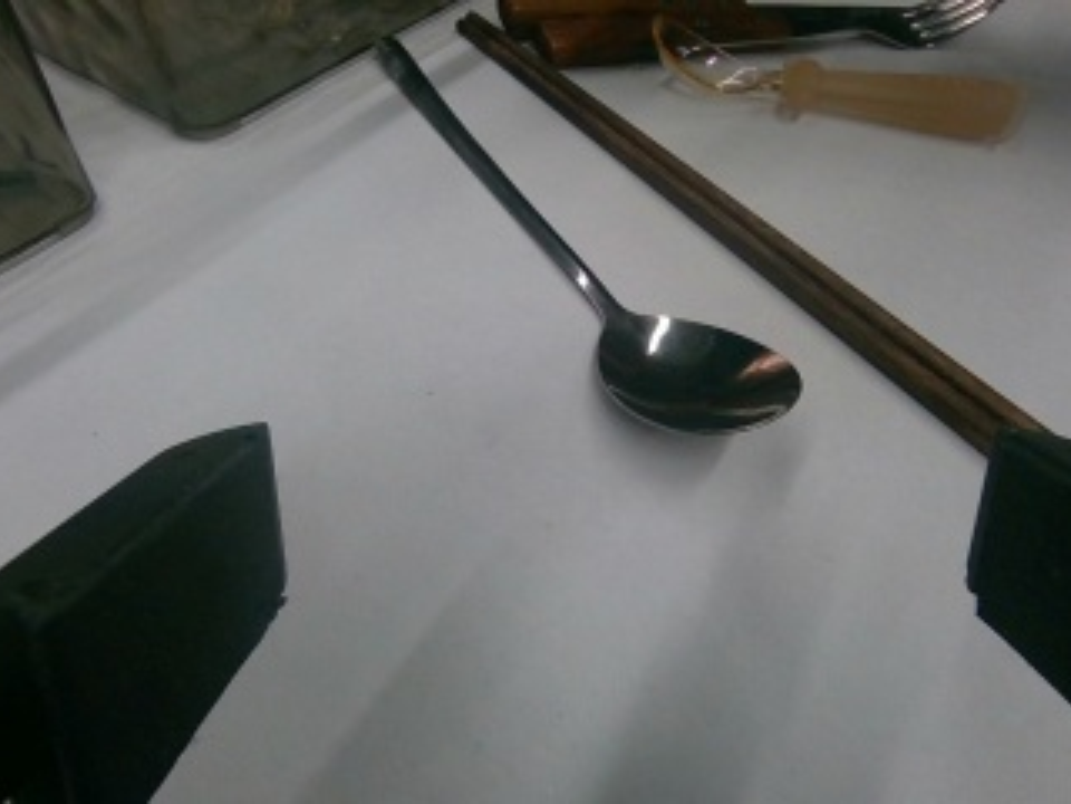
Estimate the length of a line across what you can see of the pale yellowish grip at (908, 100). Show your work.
Physical span ≈ 7.8 cm
Edge pixels: (786, 87), (1018, 113)
Span in pixels = sqrt((1018 - 786)^2 + (113 - 87)^2) = 233 px
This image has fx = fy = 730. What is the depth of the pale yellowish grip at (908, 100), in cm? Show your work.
Distance = focal length * physical span / span in pixels = 730 * 7.8 / 233 = 24.4 cm
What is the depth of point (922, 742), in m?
0.128
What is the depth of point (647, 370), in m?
0.158
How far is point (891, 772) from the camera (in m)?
0.124
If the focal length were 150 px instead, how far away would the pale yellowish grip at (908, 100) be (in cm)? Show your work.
Distance = focal length * physical span / span in pixels = 150 * 7.8 / 233 = 5.0 cm
